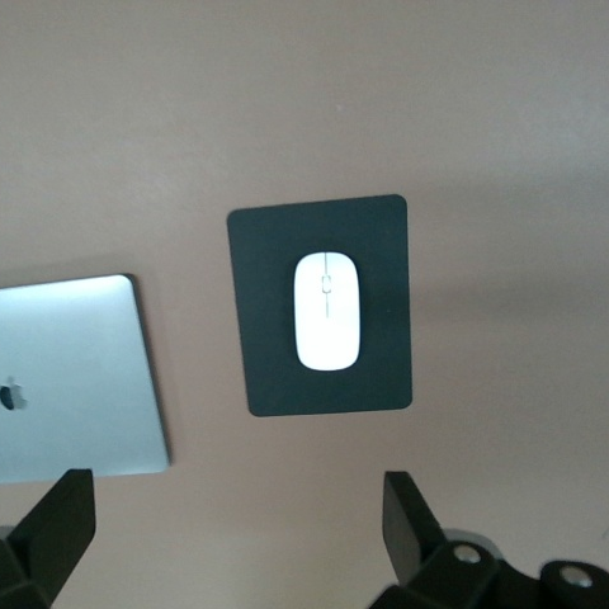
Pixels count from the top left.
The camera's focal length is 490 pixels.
Operator: Could you estimate how far the white mouse is from the camera? Report lengths in centimeters.
Robot: 43.9
Operator: Forward distance along the gripper's axis, fingertips to the silver laptop? Report lengths in centimeters.
Robot: 33.6
Operator: In the gripper's frame of reference, is the white mouse up or down from the jaws' axis, and how much? Report lengths in centimeters.
Robot: up by 6.5
Operator: How far is the white mouse laterally from where the fingertips are? Report lengths in centimeters.
Robot: right by 6.0
Operator: distance left right from fingers to the silver laptop? Report lengths in centimeters.
Robot: left by 25.4
